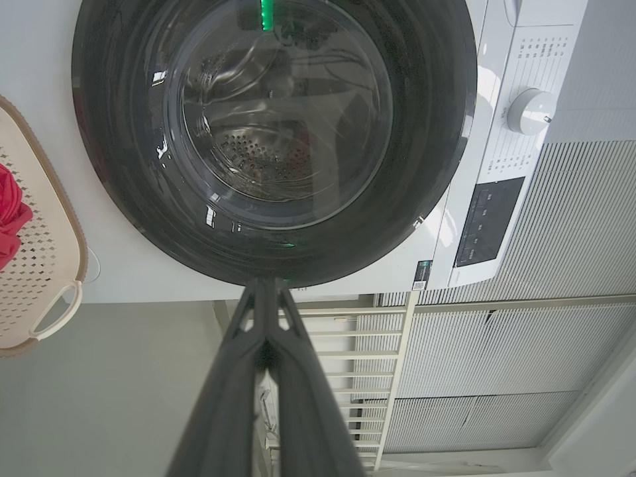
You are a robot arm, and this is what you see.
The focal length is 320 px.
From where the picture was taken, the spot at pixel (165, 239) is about 0.469 meters away.
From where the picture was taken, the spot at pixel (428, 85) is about 0.408 meters away.
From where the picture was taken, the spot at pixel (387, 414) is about 2.510 meters away.
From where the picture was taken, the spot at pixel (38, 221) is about 0.449 meters away.
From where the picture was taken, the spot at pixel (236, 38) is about 0.409 meters away.
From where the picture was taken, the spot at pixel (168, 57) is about 0.393 meters away.
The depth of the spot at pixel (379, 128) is 0.462 meters.
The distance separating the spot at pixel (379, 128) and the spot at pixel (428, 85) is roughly 0.078 meters.
